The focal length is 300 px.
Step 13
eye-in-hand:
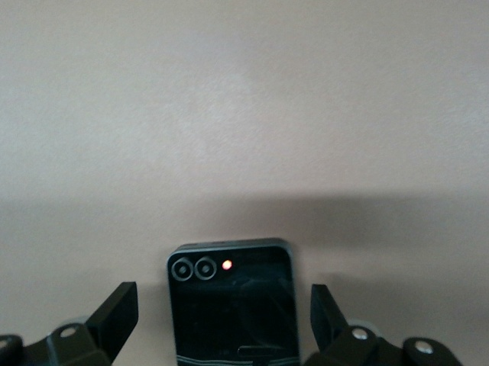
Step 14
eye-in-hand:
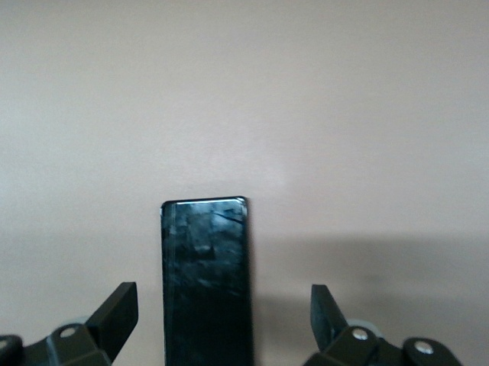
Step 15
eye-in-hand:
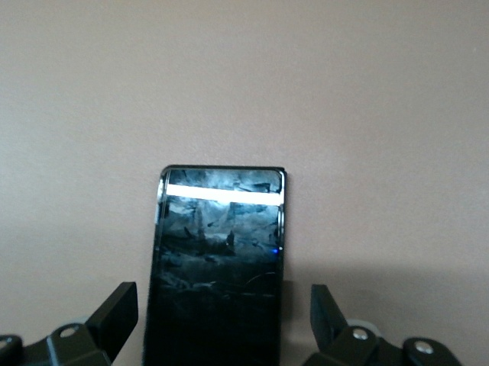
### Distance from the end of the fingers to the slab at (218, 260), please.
1.9 cm

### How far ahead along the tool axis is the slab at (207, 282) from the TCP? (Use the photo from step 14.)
6.9 cm

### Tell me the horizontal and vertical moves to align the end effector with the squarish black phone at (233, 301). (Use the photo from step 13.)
Right 0.3 cm, down 0.8 cm

